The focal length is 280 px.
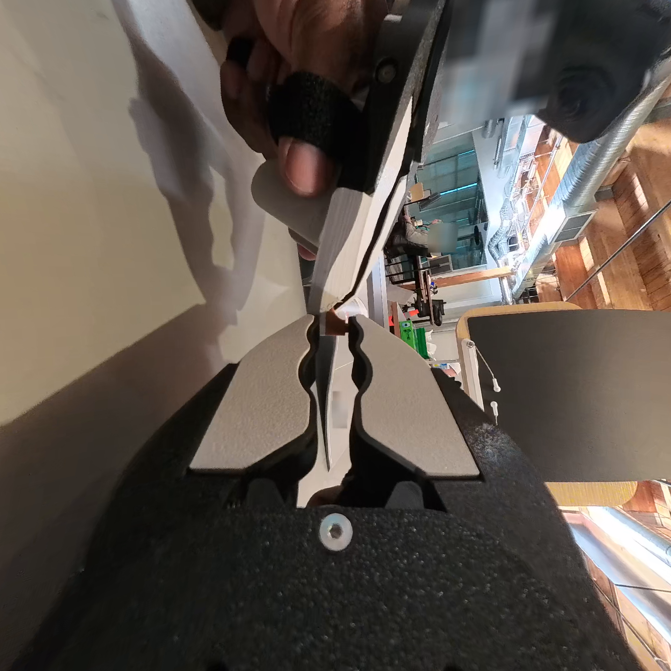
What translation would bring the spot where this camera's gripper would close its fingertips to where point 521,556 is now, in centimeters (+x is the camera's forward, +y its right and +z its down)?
(-9.4, 3.4, 4.8)

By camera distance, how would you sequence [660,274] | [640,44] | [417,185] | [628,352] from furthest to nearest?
1. [417,185]
2. [660,274]
3. [628,352]
4. [640,44]

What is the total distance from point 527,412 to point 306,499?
1.442 ft

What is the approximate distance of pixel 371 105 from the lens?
99 millimetres

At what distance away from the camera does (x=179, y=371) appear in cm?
13.2

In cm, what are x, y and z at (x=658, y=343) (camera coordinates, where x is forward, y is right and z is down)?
(51.2, 58.8, 1.5)

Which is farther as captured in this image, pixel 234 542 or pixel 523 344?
pixel 523 344

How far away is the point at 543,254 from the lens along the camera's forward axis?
453.5 cm

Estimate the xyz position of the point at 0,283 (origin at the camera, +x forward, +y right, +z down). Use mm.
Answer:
(81, -97, -15)

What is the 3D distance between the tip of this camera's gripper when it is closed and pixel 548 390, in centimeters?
51.8

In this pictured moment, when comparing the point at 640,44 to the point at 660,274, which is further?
the point at 660,274

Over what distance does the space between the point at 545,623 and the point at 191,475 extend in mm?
67

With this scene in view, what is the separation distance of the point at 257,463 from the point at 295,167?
0.106 meters

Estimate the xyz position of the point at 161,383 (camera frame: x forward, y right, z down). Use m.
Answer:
(0.123, -0.076, 0.021)

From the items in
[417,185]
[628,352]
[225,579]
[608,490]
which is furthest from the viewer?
[417,185]

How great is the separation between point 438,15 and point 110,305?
15.9 centimetres

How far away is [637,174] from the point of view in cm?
297.4

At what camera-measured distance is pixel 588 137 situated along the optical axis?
0.432 ft

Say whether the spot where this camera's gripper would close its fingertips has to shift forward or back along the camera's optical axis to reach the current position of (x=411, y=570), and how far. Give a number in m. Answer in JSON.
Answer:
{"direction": "back", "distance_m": 0.099}

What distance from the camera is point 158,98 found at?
140 millimetres

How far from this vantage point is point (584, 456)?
1.506 feet

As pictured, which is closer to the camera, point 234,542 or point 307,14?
point 234,542

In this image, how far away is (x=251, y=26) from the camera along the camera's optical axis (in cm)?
13.2

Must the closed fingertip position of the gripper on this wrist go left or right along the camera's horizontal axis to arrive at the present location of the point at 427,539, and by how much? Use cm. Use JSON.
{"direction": "right", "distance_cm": 1.7}

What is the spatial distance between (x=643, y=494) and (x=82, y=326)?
19.424 ft

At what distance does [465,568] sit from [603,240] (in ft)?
17.251

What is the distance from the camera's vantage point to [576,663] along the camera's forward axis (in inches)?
1.49
